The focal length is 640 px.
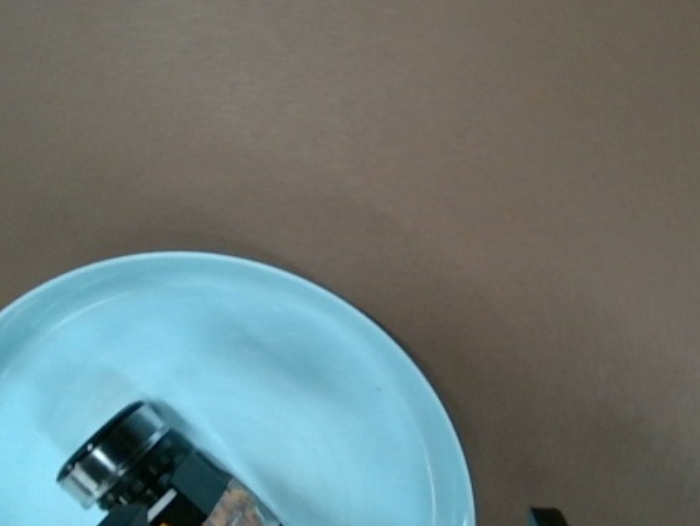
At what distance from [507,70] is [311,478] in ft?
0.501

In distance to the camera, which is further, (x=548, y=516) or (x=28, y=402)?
(x=28, y=402)

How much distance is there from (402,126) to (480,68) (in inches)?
1.24

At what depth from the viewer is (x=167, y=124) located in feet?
0.711

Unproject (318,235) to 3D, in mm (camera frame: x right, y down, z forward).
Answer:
(-10, -9, 217)

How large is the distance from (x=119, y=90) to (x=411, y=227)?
0.348 ft

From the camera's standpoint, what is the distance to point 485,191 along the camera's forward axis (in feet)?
0.702

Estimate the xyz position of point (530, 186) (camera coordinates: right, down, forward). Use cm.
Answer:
(6.0, -2.6, 21.3)

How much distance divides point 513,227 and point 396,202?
0.040 meters

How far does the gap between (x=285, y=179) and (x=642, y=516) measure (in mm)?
173

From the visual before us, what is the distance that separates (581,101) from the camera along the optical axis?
0.211 meters

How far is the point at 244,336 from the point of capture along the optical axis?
21.6 centimetres

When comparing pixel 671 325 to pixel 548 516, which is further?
pixel 671 325

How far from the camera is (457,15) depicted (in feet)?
0.691

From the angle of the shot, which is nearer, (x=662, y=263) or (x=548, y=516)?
(x=548, y=516)

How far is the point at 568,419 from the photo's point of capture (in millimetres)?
218

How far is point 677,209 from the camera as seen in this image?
0.212 m

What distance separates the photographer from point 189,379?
219 mm

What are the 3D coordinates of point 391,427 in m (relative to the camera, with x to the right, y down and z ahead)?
(0.014, 0.056, 0.216)

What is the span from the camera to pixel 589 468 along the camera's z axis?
0.219 meters

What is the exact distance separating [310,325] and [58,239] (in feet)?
0.296
